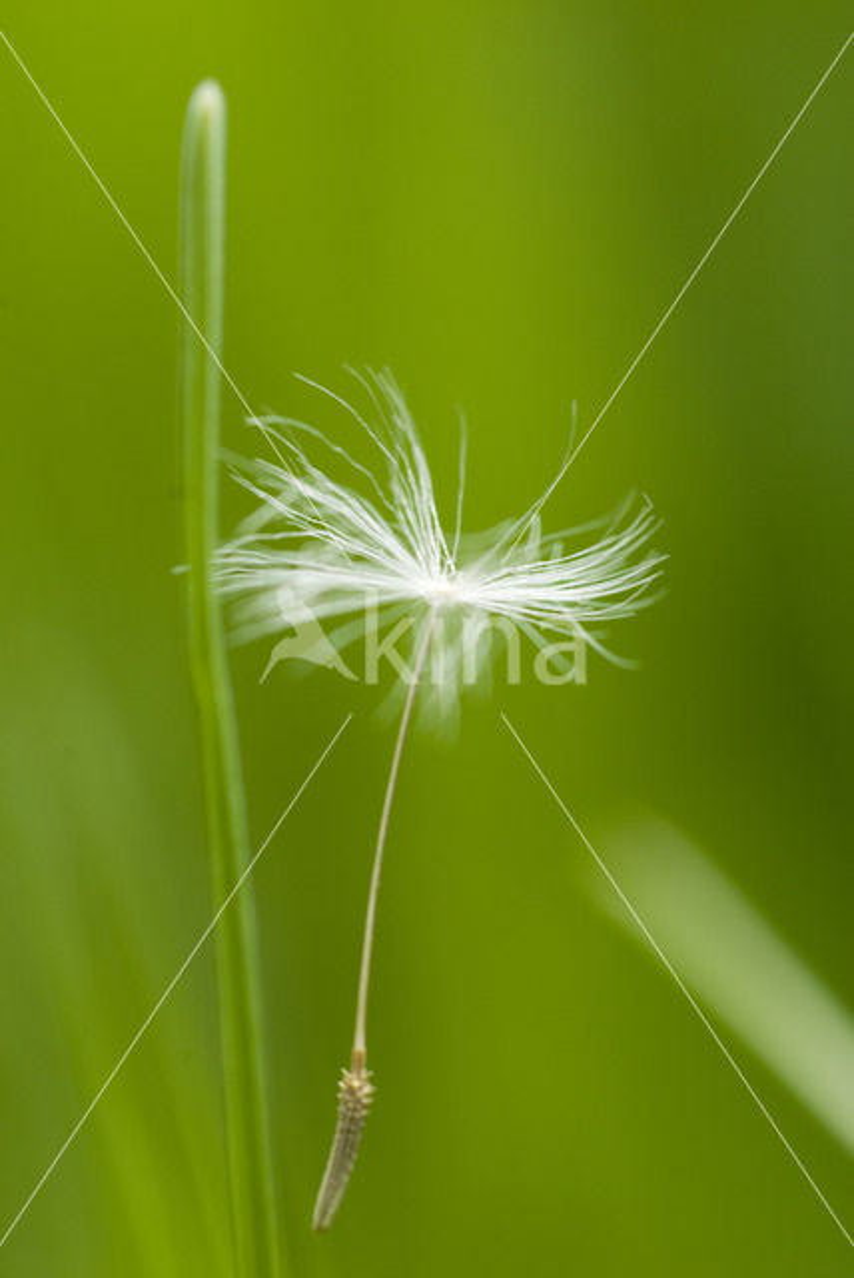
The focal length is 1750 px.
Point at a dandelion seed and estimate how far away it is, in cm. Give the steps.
Pixel: (422, 588)
Edge pixels: (326, 1223), (392, 378)
Size in pixels = sqrt((392 - 326)**2 + (1223 - 378)**2) = 848 px
Real size ~ 2.2 cm
Distance = focal length * real size / size in pixels = 1750 * 2.2 / 848 = 4.5 cm
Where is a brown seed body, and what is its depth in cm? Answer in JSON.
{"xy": [344, 1141], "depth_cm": 3.5}
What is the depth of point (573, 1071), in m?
0.05
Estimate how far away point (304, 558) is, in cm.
4.4
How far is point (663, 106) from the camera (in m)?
0.05
